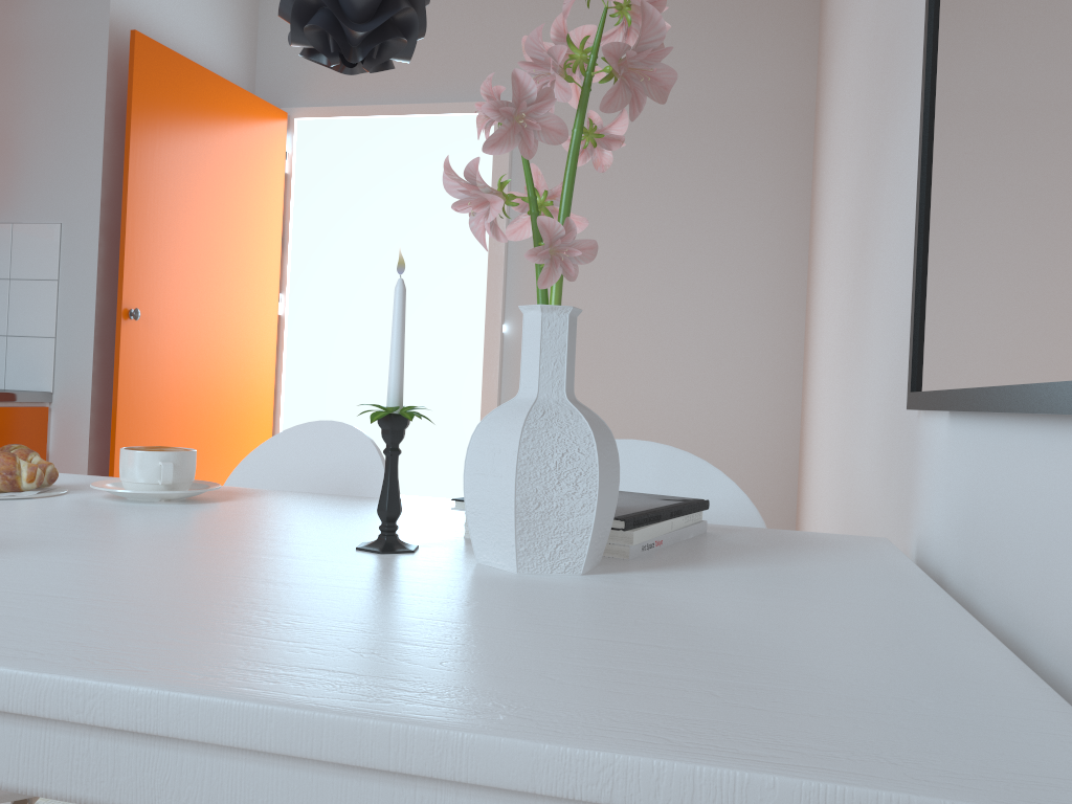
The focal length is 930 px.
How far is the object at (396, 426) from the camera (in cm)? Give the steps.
Opposite edges: (403, 264), (387, 554)
True size ≈ 28.5 cm
Size in the image = √((403 − 387)² + (554 − 264)²) = 290 px
Depth = focal length × true size ÷ size in the image = 930 × 28.5 ÷ 290 = 91.4 cm
